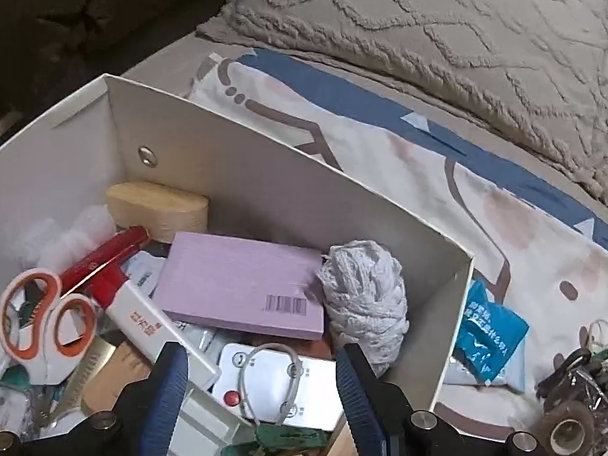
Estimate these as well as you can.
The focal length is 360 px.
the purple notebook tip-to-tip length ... 0.090 m
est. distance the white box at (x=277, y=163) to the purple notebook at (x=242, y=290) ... 0.074 m
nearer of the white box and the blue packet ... The white box
